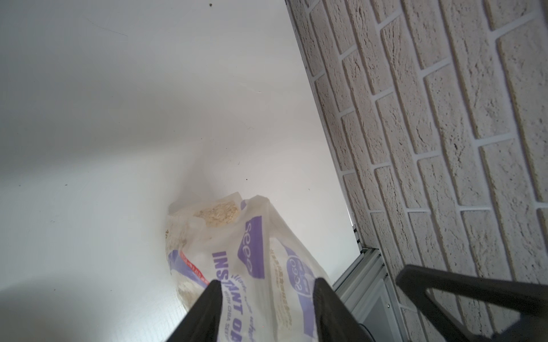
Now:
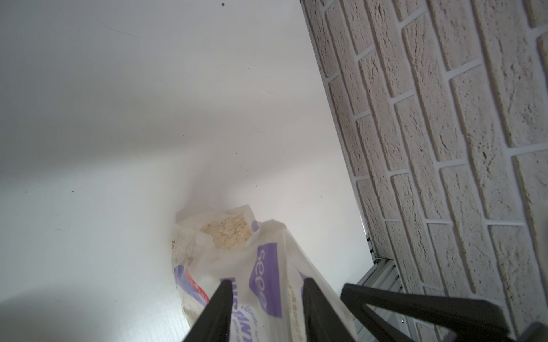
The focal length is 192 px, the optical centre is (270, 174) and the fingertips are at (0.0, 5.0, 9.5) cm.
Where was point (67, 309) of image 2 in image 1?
[64, 298]
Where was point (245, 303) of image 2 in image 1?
[235, 273]
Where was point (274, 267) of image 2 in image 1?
[259, 236]
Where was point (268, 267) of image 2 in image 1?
[254, 237]
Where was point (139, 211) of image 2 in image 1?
[132, 204]
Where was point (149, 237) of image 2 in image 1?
[143, 228]
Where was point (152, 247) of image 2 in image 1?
[146, 238]
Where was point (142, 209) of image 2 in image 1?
[135, 201]
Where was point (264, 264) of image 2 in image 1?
[250, 235]
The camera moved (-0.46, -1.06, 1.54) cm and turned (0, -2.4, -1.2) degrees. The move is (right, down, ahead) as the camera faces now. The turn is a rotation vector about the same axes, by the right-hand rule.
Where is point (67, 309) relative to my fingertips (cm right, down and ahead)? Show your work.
Match in image 1: (64, 298)
Lens distortion: small
Corrected for the turn = (64, 298) rotated by (0, 2.4, 1.2) degrees = (78, 289)
Parallax in y = 289 − 309 = -20 px
Pixels from centre = 289 − 174 = 115 px
Depth = (focal length × move down − pixels from centre × move ahead) ÷ parallax = (192 × (-1.06) − 115 × 1.54) ÷ (-20) = (-203.52 − 177.1) ÷ (-20) = -380.62 ÷ (-20) = 19.0 cm
Right of the camera ≈ -20.2 cm
Down from the camera ≈ 12.5 cm
Offset = (right, down, depth) − fingertips = (-20.2, 12.5, 19.0) − (0.0, 5.0, 9.5) = (-20.2, 7.5, 9.5) cm
Is that point where the fingertips would close? no
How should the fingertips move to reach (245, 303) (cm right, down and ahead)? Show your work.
Match in image 1: (235, 273)
Lens distortion: small
Corrected for the turn = (235, 273) rotated by (0, 2.4, 1.2) degrees = (241, 272)
Parallax in y = 272 − 303 = -31 px
Pixels from centre = 272 − 174 = 98 px
Depth = (focal length × move down − pixels from centre × move ahead) ÷ parallax = (192 × (-1.06) − 98 × 1.54) ÷ (-31) = (-203.52 − 150.92) ÷ (-31) = -354.44 ÷ (-31) = 11.4 cm
Right of the camera ≈ -1.5 cm
Down from the camera ≈ 7.2 cm
Offset = (right, down, depth) − fingertips = (-1.5, 7.2, 11.4) − (0.0, 5.0, 9.5) = (-1.5, 2.2, 1.9) cm
Is that point where the fingertips would close? no
